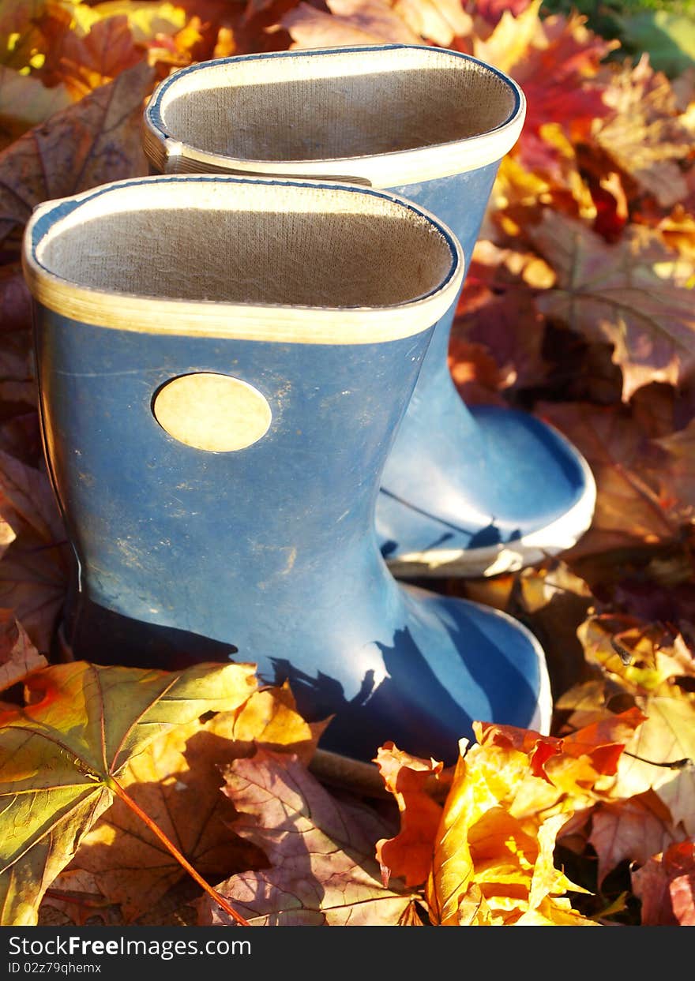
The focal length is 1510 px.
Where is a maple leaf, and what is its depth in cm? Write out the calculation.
Pixel: (186, 802)
Edge pixels: (102, 893), (291, 691)
Size in pixels = √((291 - 102)² + (893 - 691)²) = 277 px
Actual size ≈ 7.5 cm
Depth = focal length × actual size / size in pixels = 1510 × 7.5 / 277 = 40.9 cm
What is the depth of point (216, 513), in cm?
37.7
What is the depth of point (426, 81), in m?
0.458
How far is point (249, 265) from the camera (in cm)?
39.6
